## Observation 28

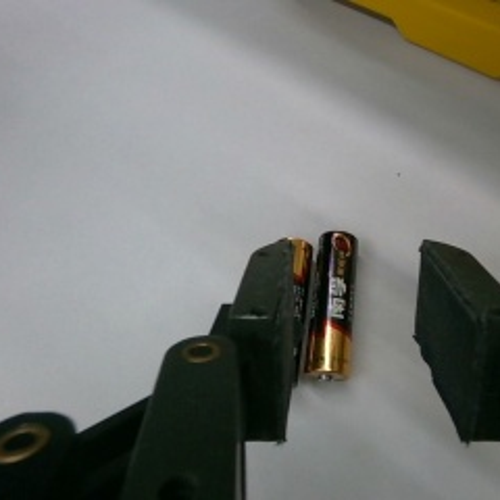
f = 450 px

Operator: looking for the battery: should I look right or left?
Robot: right
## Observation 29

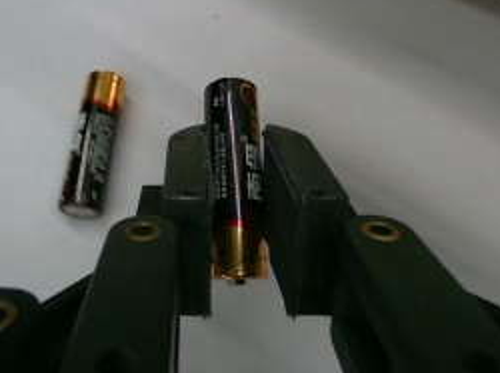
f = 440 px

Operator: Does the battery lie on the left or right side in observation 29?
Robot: left
